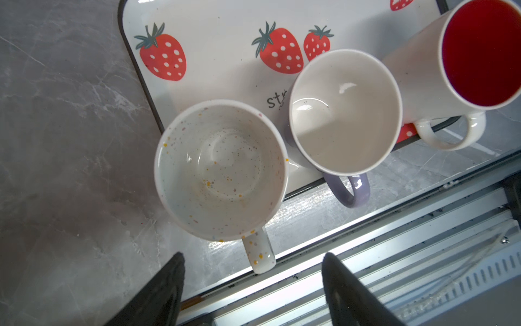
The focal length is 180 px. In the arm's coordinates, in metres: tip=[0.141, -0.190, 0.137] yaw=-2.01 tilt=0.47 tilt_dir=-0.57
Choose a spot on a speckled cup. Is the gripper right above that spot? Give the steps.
Speckled cup: pixel (222, 169)
Going straight down, the gripper lands at: (249, 240)
Error right in the image ≈ -0.025 m
Error up in the image ≈ 0.041 m
Image right, in the arm's axes = (cos(yaw), sin(yaw)) = (cos(-2.01), sin(-2.01)) = (-0.425, -0.905)
Image up, in the arm's axes = (-sin(yaw), cos(yaw)) = (0.905, -0.425)
Move = error right · image right + error up · image up = -0.025 · (-0.425, -0.905) + 0.041 · (0.905, -0.425) = (0.048, 0.005) m
Goal = tip + move = (0.141, -0.190) + (0.048, 0.005) = (0.189, -0.185) m
Length of the move = √(0.048² + 0.005²) = 0.048 m
Lined up (within 0.02 m)? 0.048 ≥ 0.02, so no
